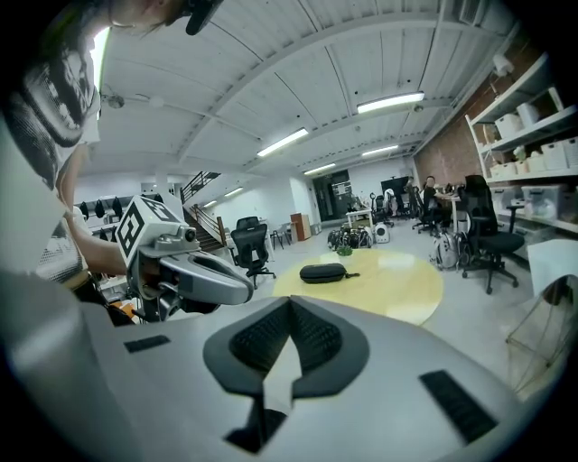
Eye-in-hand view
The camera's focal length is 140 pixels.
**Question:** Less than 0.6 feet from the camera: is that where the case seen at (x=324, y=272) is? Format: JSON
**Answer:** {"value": false}

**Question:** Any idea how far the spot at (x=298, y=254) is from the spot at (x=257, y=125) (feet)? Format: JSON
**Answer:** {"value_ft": 9.7}

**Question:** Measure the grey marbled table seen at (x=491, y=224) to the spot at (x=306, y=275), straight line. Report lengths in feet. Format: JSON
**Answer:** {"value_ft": null}

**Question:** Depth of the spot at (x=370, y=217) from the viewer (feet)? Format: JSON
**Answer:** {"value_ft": 9.1}

